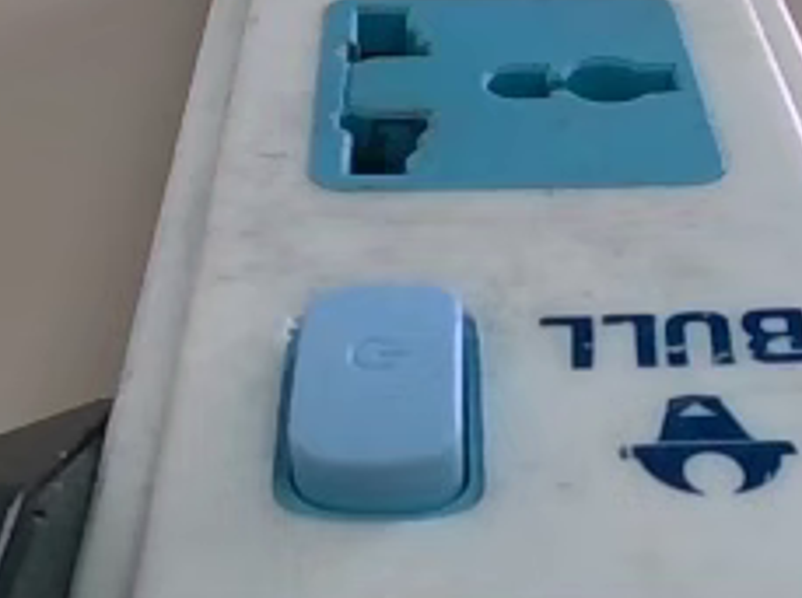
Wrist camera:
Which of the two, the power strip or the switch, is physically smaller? the switch
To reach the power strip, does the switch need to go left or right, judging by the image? right
